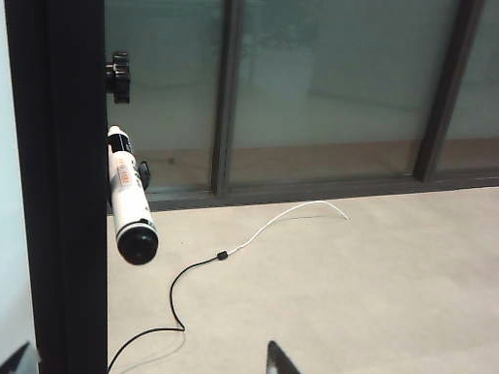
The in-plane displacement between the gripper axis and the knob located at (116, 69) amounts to 26 millimeters left and 24 millimeters up.
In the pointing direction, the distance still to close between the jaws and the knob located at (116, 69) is 116 millimeters.
